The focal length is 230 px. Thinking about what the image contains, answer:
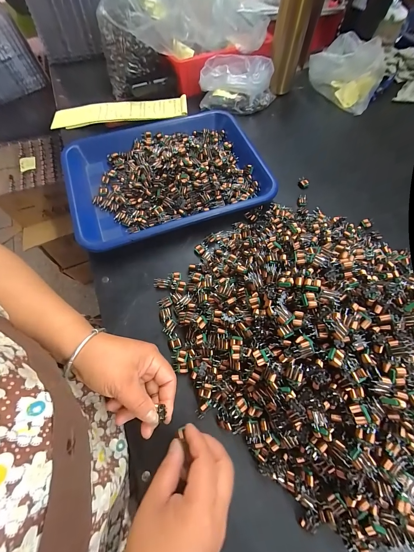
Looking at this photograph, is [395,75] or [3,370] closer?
[3,370]

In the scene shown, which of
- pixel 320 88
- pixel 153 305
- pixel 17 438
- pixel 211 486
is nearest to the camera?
pixel 17 438

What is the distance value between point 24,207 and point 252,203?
0.763 m

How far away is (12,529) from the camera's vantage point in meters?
0.132

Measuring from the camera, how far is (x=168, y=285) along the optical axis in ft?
1.127

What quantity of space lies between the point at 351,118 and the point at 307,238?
42.9cm

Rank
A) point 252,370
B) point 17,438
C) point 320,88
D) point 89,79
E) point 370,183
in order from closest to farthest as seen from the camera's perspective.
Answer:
point 17,438
point 252,370
point 370,183
point 320,88
point 89,79

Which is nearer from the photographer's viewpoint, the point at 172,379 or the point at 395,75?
the point at 172,379

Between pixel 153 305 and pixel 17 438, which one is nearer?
pixel 17 438

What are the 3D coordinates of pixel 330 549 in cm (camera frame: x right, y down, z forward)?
(12.3, 27.4, 23.4)

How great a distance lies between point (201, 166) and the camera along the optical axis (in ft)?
1.311

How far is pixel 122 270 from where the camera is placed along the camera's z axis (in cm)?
36.2

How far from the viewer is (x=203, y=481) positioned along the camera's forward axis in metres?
0.200

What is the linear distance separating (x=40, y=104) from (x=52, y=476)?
993 millimetres

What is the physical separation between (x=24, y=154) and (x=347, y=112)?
0.942 meters

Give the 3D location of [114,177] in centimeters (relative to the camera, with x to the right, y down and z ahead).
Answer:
(-17.1, -18.3, 43.3)

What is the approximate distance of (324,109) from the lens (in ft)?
1.722

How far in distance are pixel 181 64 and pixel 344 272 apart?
1.808 feet

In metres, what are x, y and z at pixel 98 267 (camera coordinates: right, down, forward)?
(-0.165, -0.013, 0.355)

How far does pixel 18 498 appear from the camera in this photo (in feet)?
0.460

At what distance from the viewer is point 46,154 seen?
75.3cm

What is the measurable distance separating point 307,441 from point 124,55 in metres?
0.730

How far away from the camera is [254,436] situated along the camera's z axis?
9.66 inches
